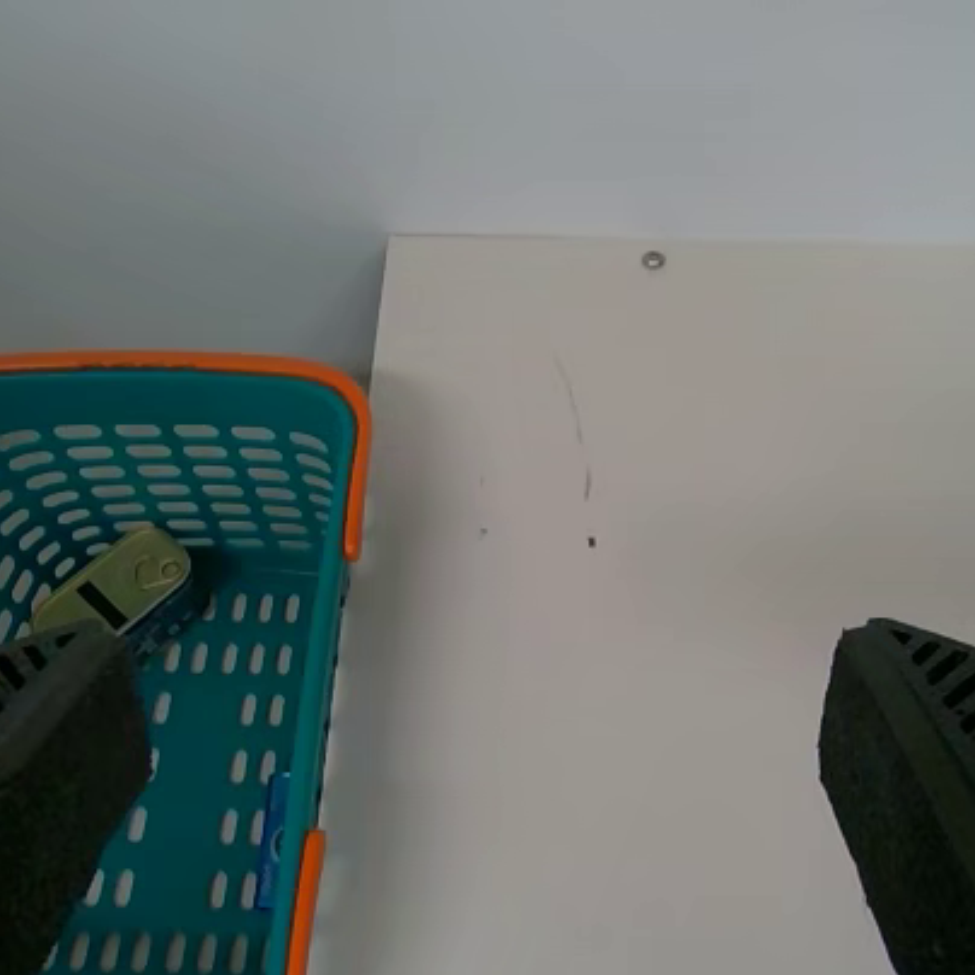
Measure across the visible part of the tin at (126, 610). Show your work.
True span ≈ 6.9 cm
Edges: (87, 564), (157, 647)
Apparent span = √((157 − 87)² + (647 − 564)²) = 109 px
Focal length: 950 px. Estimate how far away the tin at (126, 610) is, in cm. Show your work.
Depth = focal length × true span / apparent span = 950 × 6.9 / 109 = 60.1 cm
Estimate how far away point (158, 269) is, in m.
0.641
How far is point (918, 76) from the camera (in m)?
0.513
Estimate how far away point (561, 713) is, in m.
0.464
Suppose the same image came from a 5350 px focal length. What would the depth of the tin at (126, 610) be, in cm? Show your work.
Depth = focal length × true span / apparent span = 5350 × 6.9 / 109 = 338.7 cm
